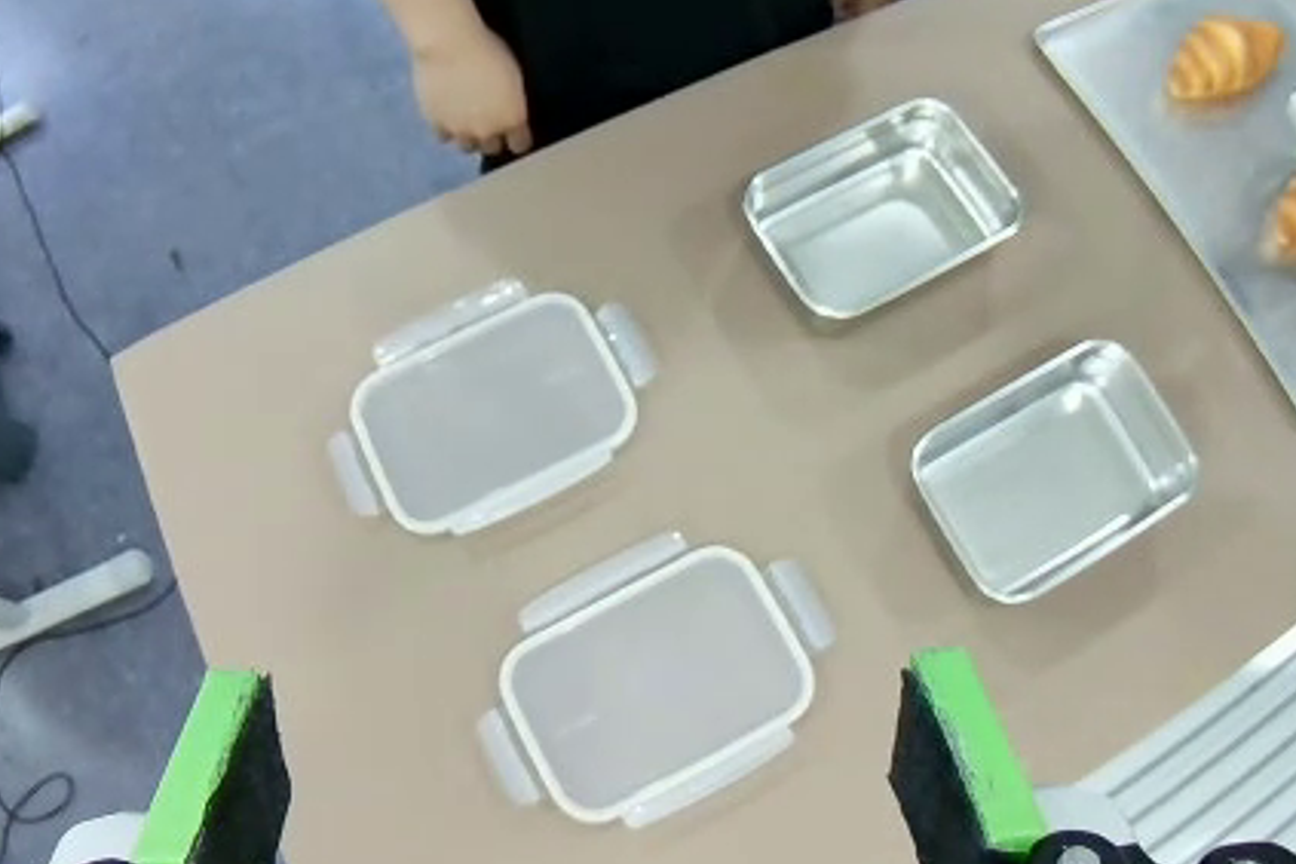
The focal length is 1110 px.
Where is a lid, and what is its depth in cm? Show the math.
Location: (657, 684)
Edge pixels: (528, 751), (783, 617)
Size in the image = sqrt((783 - 528)**2 + (751 - 617)**2) = 288 px
Physical size ~ 19.0 cm
Distance = focal length * physical size / size in the image = 1110 * 19.0 / 288 = 73.2 cm
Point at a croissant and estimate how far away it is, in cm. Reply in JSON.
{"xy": [1227, 56], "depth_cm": 80.7}
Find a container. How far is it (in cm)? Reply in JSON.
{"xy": [1070, 458], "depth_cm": 73.9}
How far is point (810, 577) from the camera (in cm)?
72.8
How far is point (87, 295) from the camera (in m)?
1.870
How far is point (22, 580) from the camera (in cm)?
169.0
